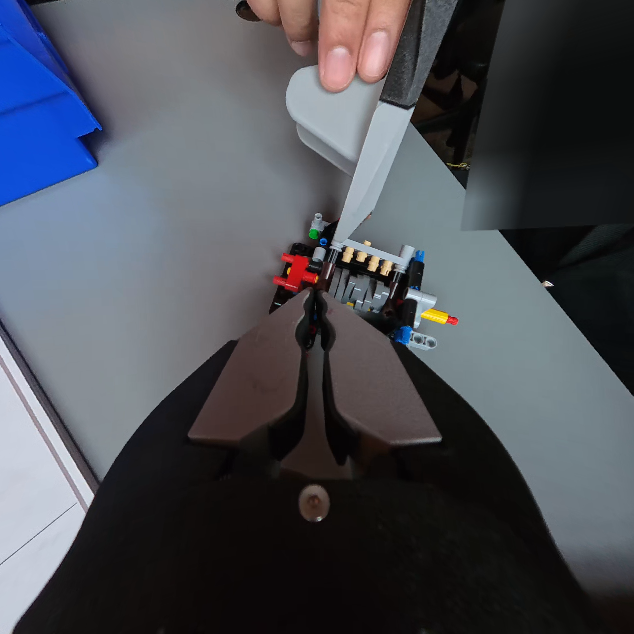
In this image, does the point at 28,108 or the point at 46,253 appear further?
the point at 46,253

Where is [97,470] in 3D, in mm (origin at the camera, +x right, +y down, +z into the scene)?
(-119, 83, 144)

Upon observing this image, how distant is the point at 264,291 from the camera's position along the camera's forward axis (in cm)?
18.1

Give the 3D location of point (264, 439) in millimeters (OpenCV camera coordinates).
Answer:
(-13, 31, 66)

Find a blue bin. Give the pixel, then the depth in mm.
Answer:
(34,120), 156 mm

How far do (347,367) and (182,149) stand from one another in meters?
0.227

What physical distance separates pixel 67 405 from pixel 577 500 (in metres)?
0.300

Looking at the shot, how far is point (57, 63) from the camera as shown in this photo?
0.164 m

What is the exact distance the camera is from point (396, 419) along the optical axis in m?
0.069

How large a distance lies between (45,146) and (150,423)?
0.705 ft

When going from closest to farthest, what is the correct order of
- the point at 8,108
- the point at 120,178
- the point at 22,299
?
1. the point at 8,108
2. the point at 22,299
3. the point at 120,178

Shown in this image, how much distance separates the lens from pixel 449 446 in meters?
0.063

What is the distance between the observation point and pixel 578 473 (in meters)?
0.160

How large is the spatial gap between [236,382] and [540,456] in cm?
19.1

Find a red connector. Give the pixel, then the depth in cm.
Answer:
[298,272], 15.6 cm

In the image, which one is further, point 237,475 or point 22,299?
point 22,299

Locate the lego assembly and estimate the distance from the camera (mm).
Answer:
[363, 288], 156 mm

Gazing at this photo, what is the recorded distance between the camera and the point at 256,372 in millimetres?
83

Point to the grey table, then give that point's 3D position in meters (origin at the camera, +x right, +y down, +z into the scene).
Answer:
[171,205], at (-0.107, -0.082, 0.196)

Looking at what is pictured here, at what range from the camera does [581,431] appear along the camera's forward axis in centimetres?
16.7

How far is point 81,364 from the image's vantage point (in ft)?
0.524
